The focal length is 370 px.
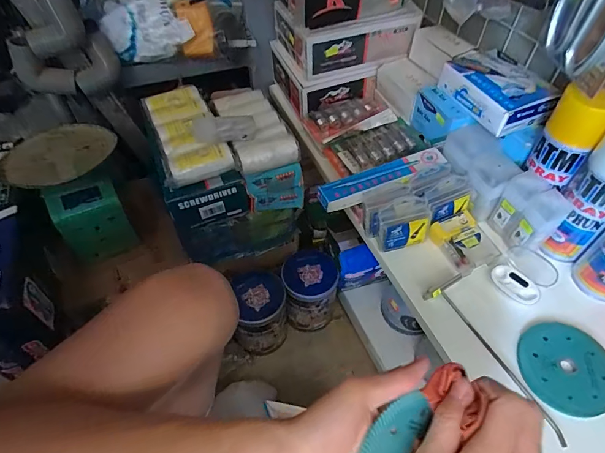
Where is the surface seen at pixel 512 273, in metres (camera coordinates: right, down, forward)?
(0.278, 0.062, 0.480)

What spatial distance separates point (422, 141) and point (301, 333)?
48.9cm

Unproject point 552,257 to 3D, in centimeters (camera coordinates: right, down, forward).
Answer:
(35.3, 4.4, 51.0)

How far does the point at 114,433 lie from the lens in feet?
0.871

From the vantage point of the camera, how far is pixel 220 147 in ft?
1.830

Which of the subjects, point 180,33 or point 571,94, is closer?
point 571,94

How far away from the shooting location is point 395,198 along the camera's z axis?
20.39 inches

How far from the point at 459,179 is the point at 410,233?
110 millimetres

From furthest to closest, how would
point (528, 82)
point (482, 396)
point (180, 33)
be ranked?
point (180, 33) → point (528, 82) → point (482, 396)

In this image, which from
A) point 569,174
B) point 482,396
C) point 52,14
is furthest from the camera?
point 52,14

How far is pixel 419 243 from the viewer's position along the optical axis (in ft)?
1.731

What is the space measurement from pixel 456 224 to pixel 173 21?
0.588m

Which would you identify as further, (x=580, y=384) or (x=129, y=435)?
(x=580, y=384)

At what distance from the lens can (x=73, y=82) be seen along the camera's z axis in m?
0.647

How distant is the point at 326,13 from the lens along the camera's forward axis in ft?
1.964

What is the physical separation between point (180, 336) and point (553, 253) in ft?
1.622

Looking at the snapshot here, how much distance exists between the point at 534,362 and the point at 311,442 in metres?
0.318

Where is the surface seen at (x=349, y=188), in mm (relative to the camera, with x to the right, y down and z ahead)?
(67, -54, 529)

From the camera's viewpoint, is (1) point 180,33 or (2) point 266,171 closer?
(2) point 266,171

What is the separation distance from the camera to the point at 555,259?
50.8cm

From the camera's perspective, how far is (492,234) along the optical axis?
0.549 meters

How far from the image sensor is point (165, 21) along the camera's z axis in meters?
0.657

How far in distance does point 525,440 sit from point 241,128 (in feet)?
1.639
